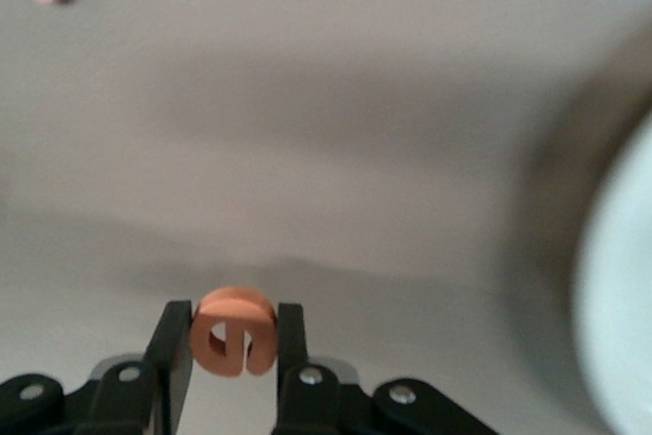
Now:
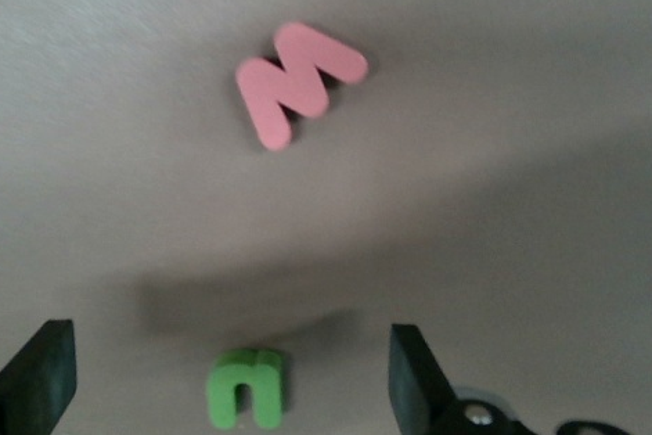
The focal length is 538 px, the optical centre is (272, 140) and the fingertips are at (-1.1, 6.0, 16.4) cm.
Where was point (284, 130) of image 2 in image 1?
out of view
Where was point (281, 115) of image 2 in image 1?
out of view
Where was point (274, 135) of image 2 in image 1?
out of view
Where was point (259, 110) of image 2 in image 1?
out of view
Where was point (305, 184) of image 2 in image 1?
[58, 45]
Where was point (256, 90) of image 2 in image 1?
out of view
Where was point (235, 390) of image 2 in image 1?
out of view
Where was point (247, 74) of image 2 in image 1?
out of view
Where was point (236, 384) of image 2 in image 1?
out of view
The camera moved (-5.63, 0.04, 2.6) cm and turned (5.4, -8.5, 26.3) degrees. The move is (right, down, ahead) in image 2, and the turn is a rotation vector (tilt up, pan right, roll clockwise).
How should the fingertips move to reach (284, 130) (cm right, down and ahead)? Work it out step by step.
In image 1: out of view, so can't triangulate
Depth by eye ≈ 14.9 cm
Right of the camera = (x − centre x) × depth ÷ focal length = (284 − 272) × 14.9 ÷ 538 = 0.3 cm
Down from the camera = (y − centre y) × depth ÷ focal length = (130 − 140) × 14.9 ÷ 538 = -0.3 cm
Offset = (right, down, depth) − fingertips = (0.3, -0.3, 14.9) − (-1.1, 6.0, 16.4) = (1.4, -6.3, -1.5) cm
Between the fingers? no
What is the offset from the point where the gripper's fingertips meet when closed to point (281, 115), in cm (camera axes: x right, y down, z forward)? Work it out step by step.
In image 1: out of view, so can't triangulate
Depth by eye ≈ 14.8 cm
Right of the camera = (x − centre x) × depth ÷ focal length = (281 − 272) × 14.8 ÷ 538 = 0.2 cm
Down from the camera = (y − centre y) × depth ÷ focal length = (115 − 140) × 14.8 ÷ 538 = -0.7 cm
Offset = (right, down, depth) − fingertips = (0.2, -0.7, 14.8) − (-1.1, 6.0, 16.4) = (1.3, -6.7, -1.6) cm
Between the fingers? no
